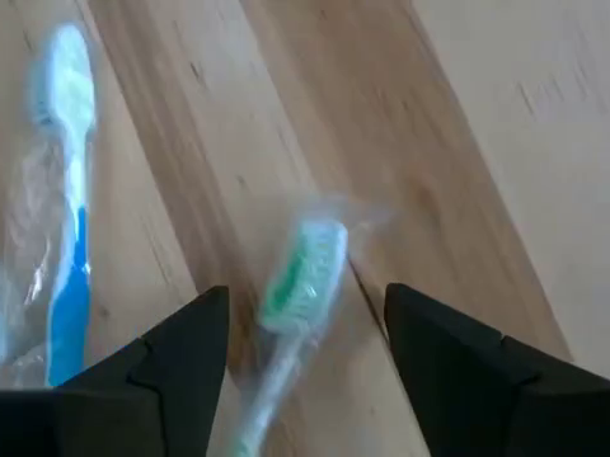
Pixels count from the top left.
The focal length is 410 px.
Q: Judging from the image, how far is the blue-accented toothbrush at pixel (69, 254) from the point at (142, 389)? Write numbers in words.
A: Three inches
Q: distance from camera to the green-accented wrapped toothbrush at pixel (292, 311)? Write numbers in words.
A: Four inches
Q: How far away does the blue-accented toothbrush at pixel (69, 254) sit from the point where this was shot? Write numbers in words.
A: Five inches
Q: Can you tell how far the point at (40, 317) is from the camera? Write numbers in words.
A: Five inches
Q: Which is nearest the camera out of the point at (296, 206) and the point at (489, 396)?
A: The point at (489, 396)
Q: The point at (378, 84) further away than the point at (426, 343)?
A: Yep
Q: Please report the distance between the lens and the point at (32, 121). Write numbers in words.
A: Five inches
